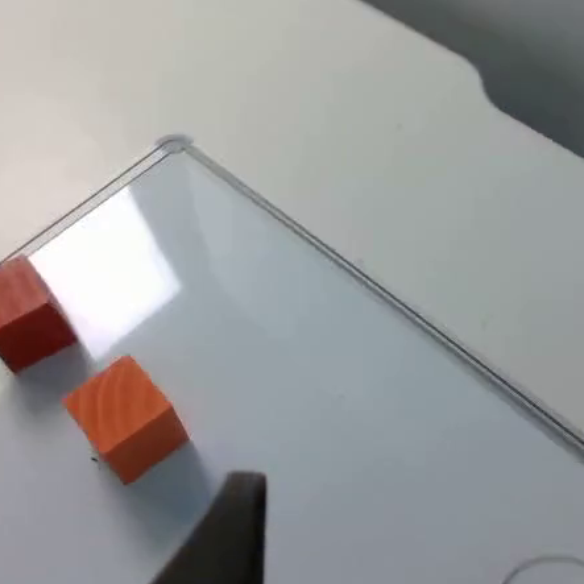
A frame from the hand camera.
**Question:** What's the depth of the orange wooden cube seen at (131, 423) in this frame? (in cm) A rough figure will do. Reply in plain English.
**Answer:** From the lens, the orange wooden cube seen at (131, 423) is about 46 centimetres away.

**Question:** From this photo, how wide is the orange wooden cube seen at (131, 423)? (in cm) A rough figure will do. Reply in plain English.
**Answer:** To grasp the orange wooden cube seen at (131, 423), the gripper must open about 5 centimetres.

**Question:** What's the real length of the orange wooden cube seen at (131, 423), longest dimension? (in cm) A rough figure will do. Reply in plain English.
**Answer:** The estimated length of the orange wooden cube seen at (131, 423) is 7 centimetres.

